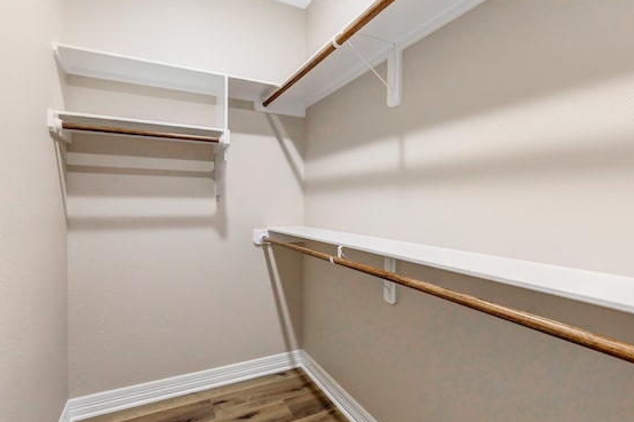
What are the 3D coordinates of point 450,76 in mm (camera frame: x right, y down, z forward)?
(492, -496, 1143)

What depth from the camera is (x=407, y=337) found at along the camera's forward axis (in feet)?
4.44

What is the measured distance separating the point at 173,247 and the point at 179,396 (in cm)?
88

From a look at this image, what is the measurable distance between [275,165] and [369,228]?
36.1 inches

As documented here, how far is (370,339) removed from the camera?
1600 millimetres

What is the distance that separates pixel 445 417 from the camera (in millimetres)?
1169

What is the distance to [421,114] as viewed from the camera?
1.27 meters

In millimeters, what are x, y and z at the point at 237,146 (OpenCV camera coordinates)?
(-508, -416, 2099)

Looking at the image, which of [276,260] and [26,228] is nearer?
[26,228]

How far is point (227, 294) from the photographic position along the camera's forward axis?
211 cm

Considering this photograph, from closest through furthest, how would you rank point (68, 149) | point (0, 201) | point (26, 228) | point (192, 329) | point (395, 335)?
point (0, 201) < point (26, 228) < point (395, 335) < point (68, 149) < point (192, 329)

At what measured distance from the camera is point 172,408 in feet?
6.13

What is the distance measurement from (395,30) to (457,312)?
1109 millimetres

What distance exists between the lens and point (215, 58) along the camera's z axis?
2002mm

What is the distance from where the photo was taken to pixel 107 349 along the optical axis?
185cm

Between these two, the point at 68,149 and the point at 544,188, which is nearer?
the point at 544,188

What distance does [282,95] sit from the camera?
1944 millimetres

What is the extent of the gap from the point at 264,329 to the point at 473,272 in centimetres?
177

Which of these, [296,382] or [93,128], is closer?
[93,128]

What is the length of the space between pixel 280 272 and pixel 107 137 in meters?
1.30

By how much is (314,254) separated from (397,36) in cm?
101

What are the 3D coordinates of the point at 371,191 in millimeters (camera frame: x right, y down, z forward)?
(272, -97, 1573)

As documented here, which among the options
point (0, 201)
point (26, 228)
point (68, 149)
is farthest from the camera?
point (68, 149)
